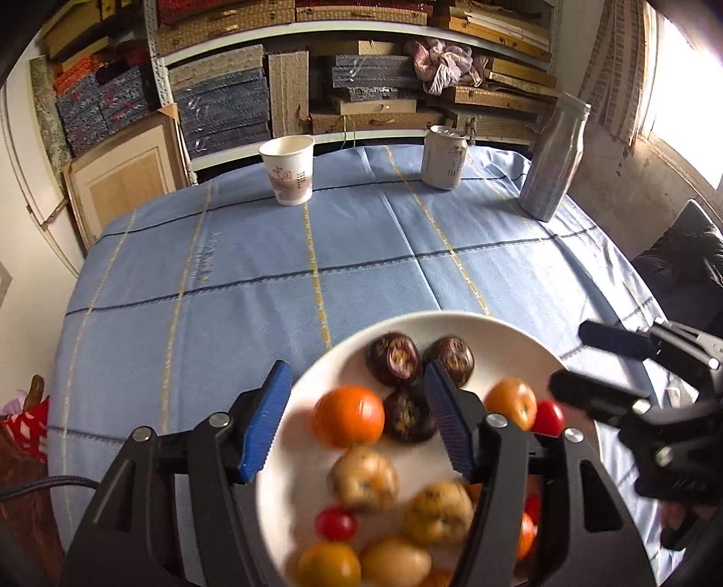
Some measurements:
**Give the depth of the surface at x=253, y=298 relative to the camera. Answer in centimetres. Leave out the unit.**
26.7

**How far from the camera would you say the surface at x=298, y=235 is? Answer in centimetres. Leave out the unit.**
32.7

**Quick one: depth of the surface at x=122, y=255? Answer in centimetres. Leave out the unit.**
30.7

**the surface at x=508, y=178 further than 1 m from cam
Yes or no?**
No.

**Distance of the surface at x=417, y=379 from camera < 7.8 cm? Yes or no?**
No.

